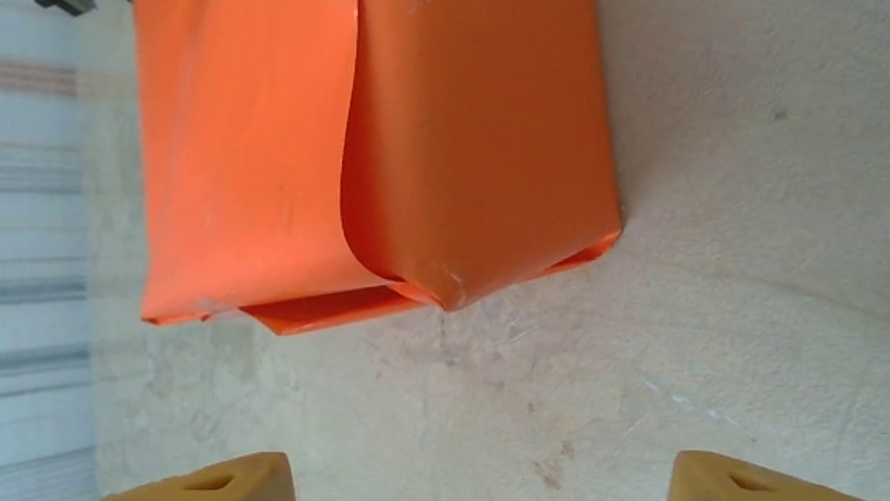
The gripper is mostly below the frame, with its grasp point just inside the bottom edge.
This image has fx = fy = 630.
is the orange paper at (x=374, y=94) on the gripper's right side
no
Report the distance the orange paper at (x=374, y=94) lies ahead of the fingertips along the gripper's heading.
3.8 cm
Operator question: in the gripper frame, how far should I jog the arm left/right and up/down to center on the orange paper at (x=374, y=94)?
1.9 cm left / 4.9 cm up
